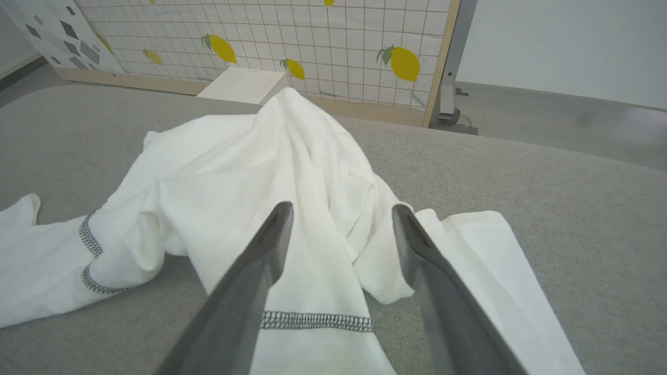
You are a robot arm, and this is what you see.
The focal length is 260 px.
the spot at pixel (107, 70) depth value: 1.110 m
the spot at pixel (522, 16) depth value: 0.674 m
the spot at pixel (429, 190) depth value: 0.227 m
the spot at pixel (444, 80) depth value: 0.843 m
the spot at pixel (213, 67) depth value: 0.922 m
